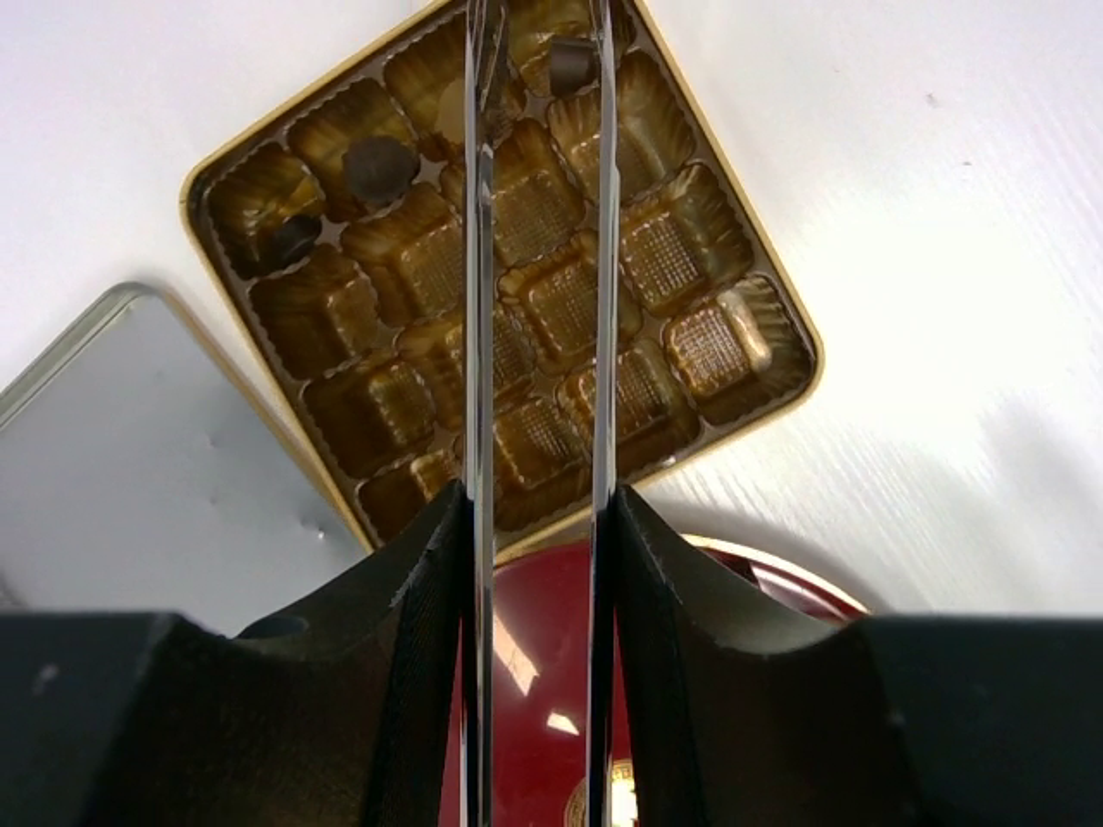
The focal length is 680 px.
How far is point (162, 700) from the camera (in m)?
0.033
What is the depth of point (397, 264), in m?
0.267
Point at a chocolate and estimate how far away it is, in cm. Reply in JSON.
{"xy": [381, 164], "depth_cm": 25.4}
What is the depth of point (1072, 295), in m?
0.266
